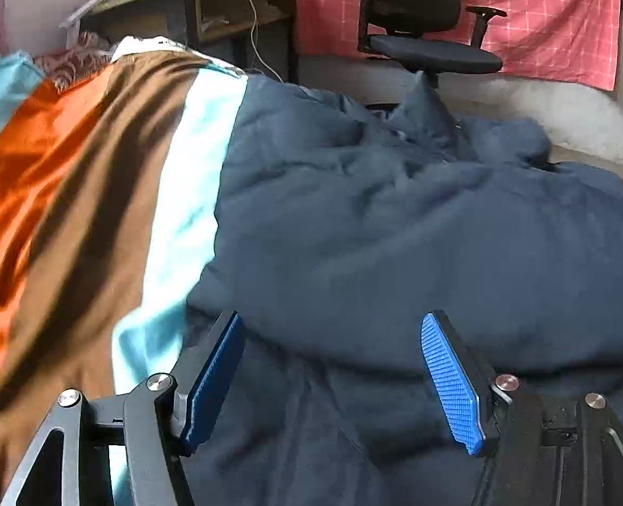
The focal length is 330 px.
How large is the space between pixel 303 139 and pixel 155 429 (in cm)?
22.2

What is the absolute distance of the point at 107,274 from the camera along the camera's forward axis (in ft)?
0.814

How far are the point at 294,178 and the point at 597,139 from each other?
220.6cm

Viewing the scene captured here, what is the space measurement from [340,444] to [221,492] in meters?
0.064

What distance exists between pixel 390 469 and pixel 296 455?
0.046 metres

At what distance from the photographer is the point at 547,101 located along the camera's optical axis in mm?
1356

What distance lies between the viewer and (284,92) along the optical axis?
0.893 feet

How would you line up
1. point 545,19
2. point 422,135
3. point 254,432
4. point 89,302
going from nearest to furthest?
point 254,432 → point 89,302 → point 422,135 → point 545,19

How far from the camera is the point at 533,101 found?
138.4 cm

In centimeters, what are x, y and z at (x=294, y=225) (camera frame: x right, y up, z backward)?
(-1.0, 1.6, -19.2)

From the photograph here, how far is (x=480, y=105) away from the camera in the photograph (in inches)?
58.76

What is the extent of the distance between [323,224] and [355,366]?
8.3 cm

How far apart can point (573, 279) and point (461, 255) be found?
0.230 feet

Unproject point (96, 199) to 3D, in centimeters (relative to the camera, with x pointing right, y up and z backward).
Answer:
(-20.0, 4.5, -25.7)

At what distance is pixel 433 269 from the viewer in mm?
169

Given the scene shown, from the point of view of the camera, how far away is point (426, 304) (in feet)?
0.525

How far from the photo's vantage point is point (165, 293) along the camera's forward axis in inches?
8.83

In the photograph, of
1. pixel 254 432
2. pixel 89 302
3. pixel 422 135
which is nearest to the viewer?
pixel 254 432

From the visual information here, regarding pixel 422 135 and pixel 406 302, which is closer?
pixel 406 302

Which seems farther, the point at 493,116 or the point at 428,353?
the point at 493,116

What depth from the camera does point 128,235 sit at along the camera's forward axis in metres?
0.264

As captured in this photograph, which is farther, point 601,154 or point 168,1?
point 601,154

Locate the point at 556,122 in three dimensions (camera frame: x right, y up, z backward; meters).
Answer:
(1.410, 0.730, -1.414)
